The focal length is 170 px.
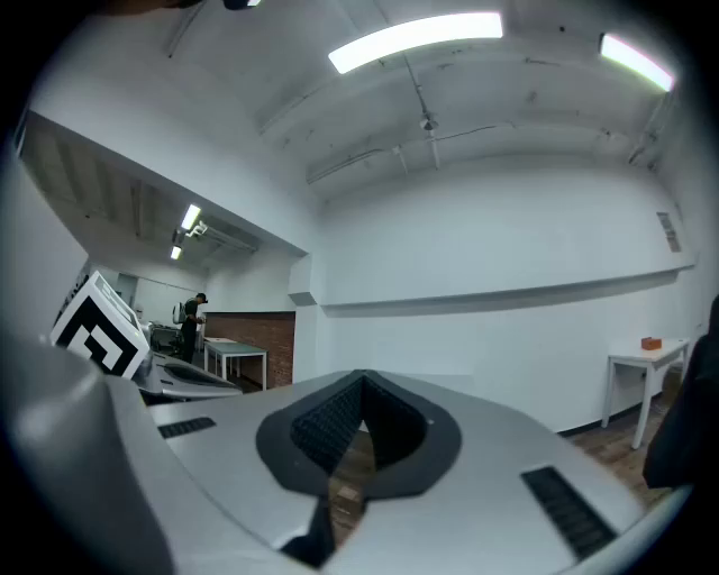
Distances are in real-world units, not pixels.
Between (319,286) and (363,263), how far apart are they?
64.7 centimetres

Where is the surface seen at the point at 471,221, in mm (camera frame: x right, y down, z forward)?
(1050, -650, 1424)

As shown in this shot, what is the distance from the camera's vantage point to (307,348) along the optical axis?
2.013m

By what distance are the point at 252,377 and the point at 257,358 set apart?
50.9 centimetres

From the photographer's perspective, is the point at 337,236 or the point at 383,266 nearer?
the point at 383,266

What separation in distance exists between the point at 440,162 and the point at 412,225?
941 mm

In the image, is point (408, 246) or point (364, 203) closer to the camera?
point (408, 246)

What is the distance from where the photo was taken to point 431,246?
1.572 meters

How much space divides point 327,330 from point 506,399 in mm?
2079

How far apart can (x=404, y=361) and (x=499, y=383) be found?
36.47 inches

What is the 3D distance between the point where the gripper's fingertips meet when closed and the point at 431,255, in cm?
163.9

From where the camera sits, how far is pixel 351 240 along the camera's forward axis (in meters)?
2.055

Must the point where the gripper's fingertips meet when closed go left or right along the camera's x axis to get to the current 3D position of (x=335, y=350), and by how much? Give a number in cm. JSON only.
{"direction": "left", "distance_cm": 33.7}

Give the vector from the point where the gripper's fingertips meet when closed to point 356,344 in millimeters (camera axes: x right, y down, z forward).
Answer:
(-66, 592, 1803)

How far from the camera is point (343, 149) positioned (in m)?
1.795

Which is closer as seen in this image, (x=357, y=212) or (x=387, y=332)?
(x=387, y=332)

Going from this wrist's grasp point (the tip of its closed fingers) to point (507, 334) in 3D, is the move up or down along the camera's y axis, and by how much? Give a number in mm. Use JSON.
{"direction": "down", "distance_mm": 352}

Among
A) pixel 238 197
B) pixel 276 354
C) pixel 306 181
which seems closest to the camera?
pixel 238 197

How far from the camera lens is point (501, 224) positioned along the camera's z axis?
4.194ft

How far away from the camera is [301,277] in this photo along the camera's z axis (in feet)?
6.858

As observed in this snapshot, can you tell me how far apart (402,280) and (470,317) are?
0.730 m

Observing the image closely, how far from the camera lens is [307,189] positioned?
6.926 feet

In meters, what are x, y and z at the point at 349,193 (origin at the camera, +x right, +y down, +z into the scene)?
(-0.189, -1.374, 2.262)

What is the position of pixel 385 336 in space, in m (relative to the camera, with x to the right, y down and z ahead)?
(0.244, 0.510, 1.763)

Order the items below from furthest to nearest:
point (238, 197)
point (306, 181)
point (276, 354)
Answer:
point (276, 354), point (306, 181), point (238, 197)

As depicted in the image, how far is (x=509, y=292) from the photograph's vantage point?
1.260 meters

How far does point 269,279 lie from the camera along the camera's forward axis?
2882 millimetres
